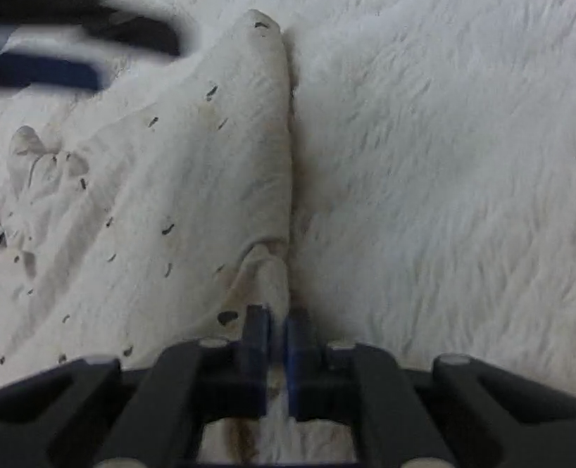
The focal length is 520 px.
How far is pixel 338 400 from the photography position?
0.093 metres

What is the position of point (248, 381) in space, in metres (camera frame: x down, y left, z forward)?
(0.028, 0.007, 0.095)

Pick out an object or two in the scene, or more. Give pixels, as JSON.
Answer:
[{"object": "garment", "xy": [157, 197]}]

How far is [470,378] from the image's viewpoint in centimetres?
8.3

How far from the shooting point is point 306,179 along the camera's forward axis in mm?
176

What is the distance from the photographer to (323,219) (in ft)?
0.530

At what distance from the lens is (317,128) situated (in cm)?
18.5

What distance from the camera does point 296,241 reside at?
0.536 feet

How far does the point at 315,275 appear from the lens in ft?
0.503

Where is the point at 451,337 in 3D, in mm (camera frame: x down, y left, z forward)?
(24, -38, 117)

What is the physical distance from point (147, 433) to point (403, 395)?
0.131ft

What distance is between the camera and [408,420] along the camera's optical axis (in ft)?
0.237
